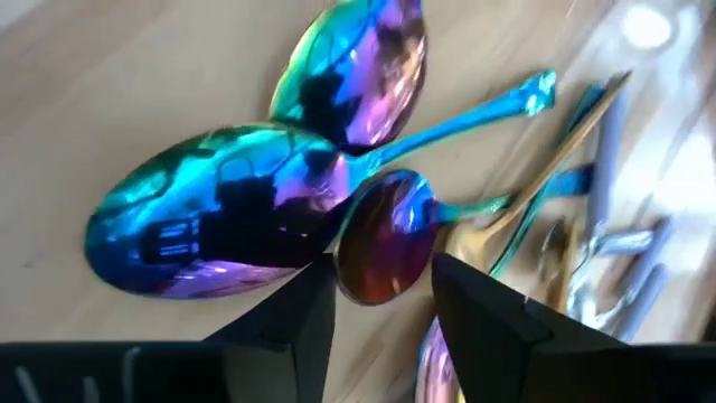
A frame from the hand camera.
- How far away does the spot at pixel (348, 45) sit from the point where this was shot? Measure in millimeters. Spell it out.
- Ninety-five millimetres
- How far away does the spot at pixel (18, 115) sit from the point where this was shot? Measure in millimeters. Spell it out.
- Seventy-six millimetres
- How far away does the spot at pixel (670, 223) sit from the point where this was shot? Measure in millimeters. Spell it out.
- Two hundred ninety-eight millimetres
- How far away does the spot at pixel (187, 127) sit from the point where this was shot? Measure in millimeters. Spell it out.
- Ninety-four millimetres
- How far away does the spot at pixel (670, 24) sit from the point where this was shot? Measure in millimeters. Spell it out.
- Two hundred fifty-six millimetres
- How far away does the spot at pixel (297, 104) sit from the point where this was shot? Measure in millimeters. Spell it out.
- Ninety-six millimetres
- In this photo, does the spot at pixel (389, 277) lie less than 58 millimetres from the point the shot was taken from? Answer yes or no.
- No
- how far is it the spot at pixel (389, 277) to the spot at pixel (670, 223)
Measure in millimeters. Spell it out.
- Three hundred eight millimetres
